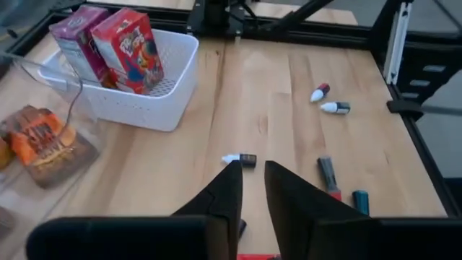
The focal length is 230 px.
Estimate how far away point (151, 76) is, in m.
0.393
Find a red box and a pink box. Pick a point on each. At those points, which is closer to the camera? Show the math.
Red box: at (133, 50), depth ≈ 33.8 cm
Pink box: at (76, 43), depth ≈ 30.4 cm
Depths: 30.4 < 33.8
Closer to the camera: pink box
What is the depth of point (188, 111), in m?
0.395
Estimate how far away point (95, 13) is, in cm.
32.8
